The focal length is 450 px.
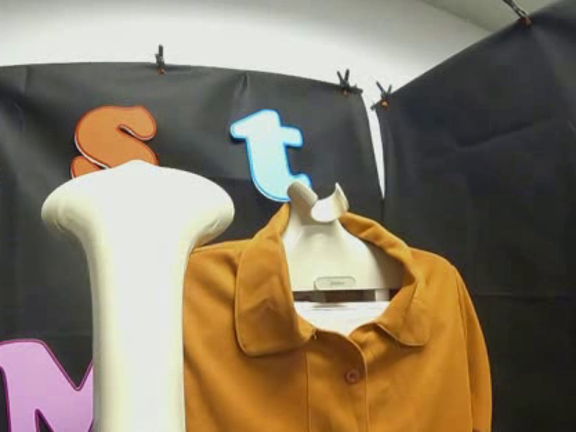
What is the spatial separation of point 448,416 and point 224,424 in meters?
0.27

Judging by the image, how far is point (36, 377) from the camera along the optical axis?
755 millimetres

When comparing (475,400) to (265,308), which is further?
(475,400)

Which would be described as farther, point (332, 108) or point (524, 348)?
point (332, 108)

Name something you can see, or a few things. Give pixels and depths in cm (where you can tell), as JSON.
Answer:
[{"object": "orange button-up shirt", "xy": [343, 421], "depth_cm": 41.0}, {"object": "cream-white garment steamer", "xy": [137, 378], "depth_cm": 11.6}, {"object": "white hanger form", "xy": [329, 249]}]

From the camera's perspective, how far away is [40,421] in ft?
2.39

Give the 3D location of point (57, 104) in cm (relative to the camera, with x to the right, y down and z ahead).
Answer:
(-51.8, -33.6, 96.3)

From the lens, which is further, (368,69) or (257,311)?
(368,69)

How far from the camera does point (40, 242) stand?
0.85 metres

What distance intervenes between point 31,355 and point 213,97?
85.8cm

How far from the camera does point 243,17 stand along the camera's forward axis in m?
1.34

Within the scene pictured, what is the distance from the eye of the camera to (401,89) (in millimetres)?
1363

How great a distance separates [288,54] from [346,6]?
495mm

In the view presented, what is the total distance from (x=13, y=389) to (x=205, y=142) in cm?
79.3

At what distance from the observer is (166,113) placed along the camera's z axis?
108.1 centimetres

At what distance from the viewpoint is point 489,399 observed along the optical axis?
1.607 ft

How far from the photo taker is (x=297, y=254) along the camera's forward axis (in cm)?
48.7

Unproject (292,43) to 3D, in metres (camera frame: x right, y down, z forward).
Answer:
(0.056, -0.643, 1.383)
